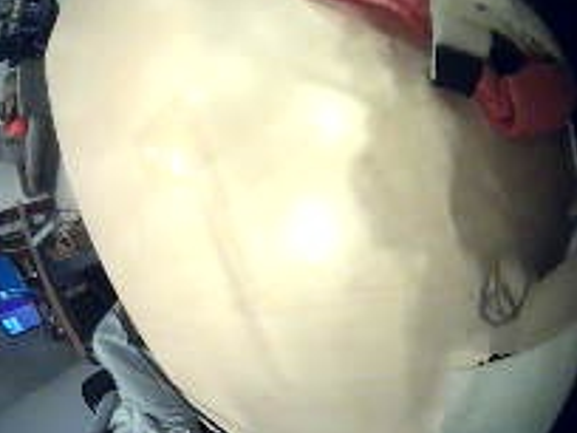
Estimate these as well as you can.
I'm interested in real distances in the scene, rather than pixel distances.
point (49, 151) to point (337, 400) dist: 3603 mm
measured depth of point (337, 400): 115 mm
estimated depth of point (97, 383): 718 mm
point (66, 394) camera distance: 692 mm
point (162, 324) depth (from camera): 171 mm
